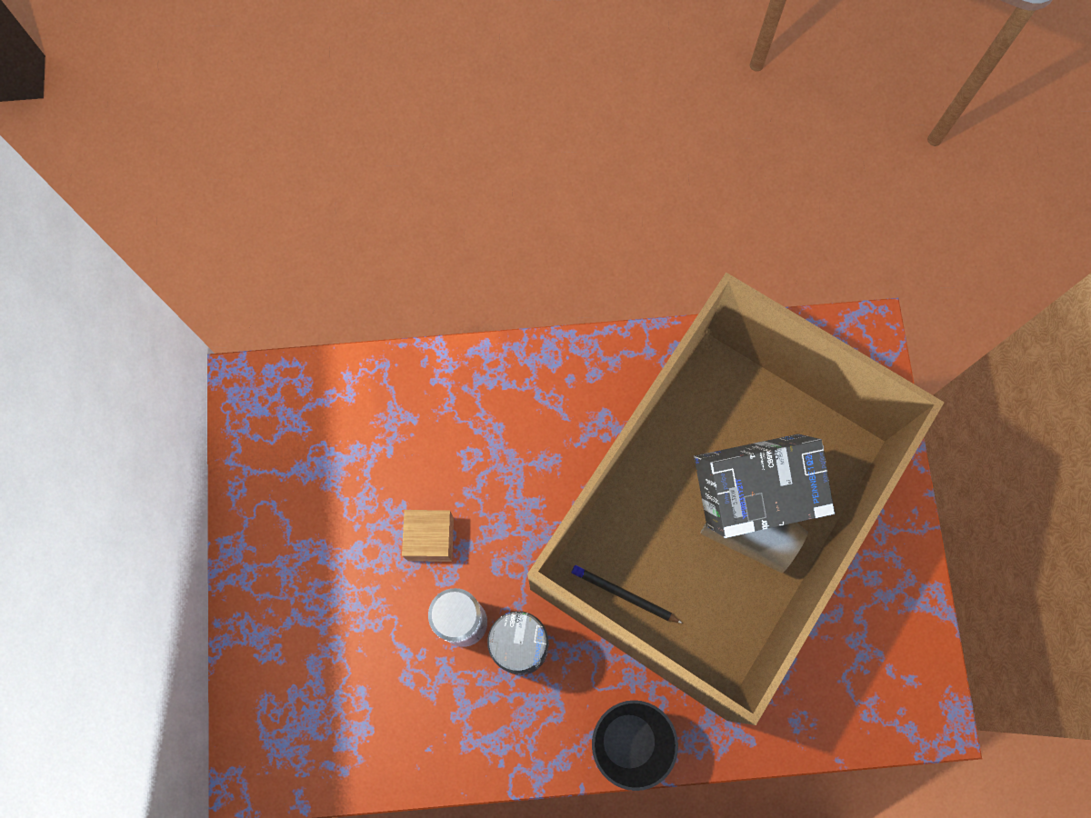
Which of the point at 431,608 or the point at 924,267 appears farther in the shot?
the point at 924,267

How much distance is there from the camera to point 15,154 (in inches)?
32.55

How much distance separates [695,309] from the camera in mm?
2013

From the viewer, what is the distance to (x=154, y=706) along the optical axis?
1.020 metres

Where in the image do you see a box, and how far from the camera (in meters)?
[764,484], 1.090 meters

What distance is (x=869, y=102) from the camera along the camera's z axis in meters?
2.124

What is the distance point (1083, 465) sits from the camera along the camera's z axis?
4.474 feet

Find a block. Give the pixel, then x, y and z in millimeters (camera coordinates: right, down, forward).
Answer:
(427,535), at (-130, 140, 1179)

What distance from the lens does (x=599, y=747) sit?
1.127m

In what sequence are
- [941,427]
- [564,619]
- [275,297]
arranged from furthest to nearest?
[275,297] → [941,427] → [564,619]

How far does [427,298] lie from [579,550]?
918 mm

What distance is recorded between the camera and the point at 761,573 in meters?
1.215

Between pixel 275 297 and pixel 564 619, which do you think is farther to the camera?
pixel 275 297

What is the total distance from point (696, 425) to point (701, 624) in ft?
0.757

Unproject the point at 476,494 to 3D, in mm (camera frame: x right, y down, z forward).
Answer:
(-80, 100, 1242)

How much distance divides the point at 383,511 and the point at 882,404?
1.884ft

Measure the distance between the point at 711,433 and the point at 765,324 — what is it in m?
0.157

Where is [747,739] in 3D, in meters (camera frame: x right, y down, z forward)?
(0.222, 0.363, 1.172)

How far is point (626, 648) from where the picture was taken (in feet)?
3.693
